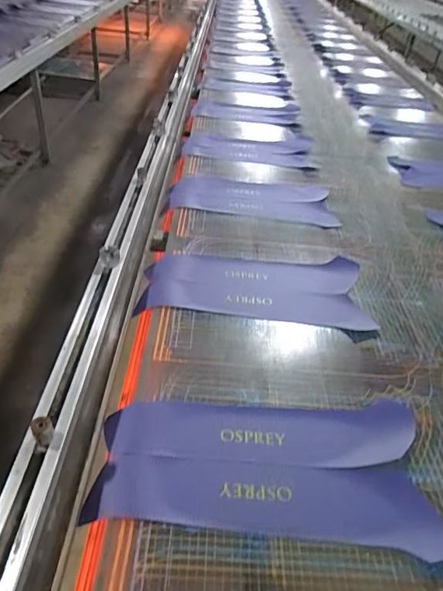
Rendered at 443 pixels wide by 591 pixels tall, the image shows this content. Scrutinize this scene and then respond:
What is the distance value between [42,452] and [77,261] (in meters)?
1.835

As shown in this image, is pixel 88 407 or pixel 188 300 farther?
pixel 188 300

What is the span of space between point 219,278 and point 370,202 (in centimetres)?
60.0

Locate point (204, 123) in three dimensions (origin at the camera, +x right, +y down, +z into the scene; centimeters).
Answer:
(-6.7, -68.7, 181.1)

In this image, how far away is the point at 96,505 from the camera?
1.806ft

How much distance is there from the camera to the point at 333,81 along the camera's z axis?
2.529 meters

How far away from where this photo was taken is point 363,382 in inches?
29.05

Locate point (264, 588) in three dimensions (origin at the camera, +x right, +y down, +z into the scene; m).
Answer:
(0.048, 0.324, 0.484)

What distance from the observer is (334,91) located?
2.472 m

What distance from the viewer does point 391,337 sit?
829 mm

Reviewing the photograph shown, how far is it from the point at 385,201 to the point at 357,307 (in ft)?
1.817

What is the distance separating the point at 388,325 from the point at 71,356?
22.93 inches

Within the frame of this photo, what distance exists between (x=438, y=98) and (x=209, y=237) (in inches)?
74.13

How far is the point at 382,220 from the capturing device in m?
1.199

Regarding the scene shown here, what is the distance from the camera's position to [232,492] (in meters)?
0.567

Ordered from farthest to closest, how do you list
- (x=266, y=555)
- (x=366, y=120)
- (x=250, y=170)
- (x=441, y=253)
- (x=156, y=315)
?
(x=366, y=120) > (x=250, y=170) > (x=441, y=253) > (x=156, y=315) > (x=266, y=555)

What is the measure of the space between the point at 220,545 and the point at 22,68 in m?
2.555

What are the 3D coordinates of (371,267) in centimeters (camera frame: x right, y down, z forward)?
(34.1, -6.2, 101.8)

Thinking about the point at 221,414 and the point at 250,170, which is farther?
the point at 250,170

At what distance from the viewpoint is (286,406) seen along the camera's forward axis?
68.3 cm

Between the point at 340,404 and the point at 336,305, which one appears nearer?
the point at 340,404

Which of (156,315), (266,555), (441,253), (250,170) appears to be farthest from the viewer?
(250,170)

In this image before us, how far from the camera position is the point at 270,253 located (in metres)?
1.028
